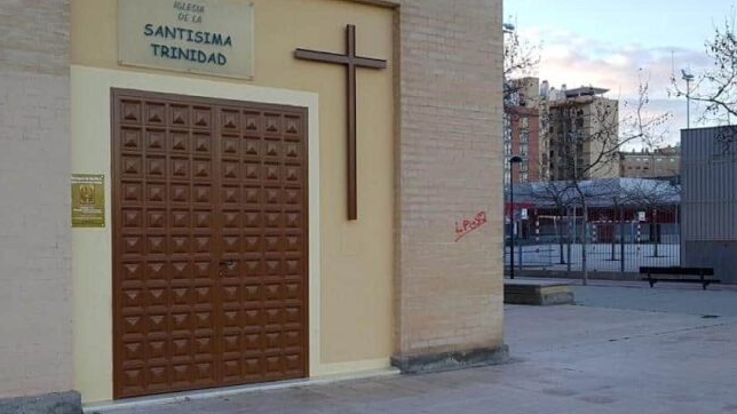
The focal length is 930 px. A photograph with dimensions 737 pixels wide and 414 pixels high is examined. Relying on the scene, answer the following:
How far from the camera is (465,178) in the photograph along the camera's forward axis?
11.0 meters

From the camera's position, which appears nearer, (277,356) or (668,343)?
(277,356)

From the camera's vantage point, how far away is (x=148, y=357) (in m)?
8.56

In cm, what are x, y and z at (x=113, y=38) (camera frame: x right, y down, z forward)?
(-235, -156, 846)

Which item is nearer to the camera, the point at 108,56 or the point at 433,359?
the point at 108,56

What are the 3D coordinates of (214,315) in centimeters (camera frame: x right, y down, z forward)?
(-150, 106, 900)

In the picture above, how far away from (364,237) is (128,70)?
10.5 feet

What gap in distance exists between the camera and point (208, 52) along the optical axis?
9.02 meters

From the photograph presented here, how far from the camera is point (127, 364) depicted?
27.7ft

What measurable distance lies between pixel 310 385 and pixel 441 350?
6.17ft

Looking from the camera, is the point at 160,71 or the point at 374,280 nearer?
the point at 160,71

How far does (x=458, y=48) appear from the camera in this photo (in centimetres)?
1105

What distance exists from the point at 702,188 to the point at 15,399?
21.8 metres

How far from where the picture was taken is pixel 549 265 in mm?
34056

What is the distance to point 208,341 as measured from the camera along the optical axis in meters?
8.96

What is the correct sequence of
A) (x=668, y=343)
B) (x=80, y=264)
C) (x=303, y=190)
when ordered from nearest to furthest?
(x=80, y=264), (x=303, y=190), (x=668, y=343)

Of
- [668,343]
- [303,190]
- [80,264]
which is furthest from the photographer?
[668,343]

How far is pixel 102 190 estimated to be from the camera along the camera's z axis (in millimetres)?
8321

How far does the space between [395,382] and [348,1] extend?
13.6 feet

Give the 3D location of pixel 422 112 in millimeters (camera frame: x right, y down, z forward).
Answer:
(615, -1076, 10625)

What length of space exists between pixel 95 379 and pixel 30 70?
279 centimetres

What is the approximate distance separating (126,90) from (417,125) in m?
3.47

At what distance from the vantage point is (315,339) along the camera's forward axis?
32.1 ft
